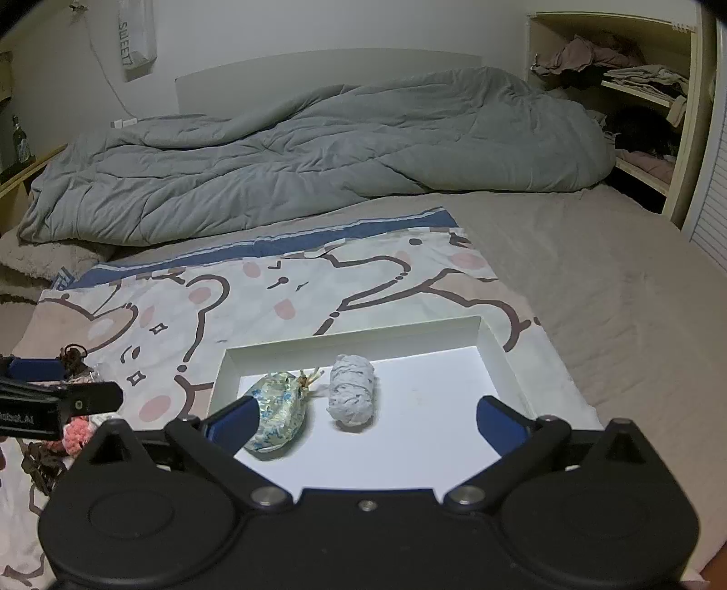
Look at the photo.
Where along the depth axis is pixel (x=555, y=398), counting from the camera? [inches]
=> About 13 in.
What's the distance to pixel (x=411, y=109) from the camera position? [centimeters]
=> Somewhere near 90 cm.
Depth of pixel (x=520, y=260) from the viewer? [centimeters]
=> The camera is 58 cm from pixel (x=520, y=260).
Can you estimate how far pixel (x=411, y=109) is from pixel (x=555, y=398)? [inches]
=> They're about 37 in apart.
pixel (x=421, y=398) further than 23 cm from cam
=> Yes
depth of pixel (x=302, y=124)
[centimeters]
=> About 89 cm from the camera.
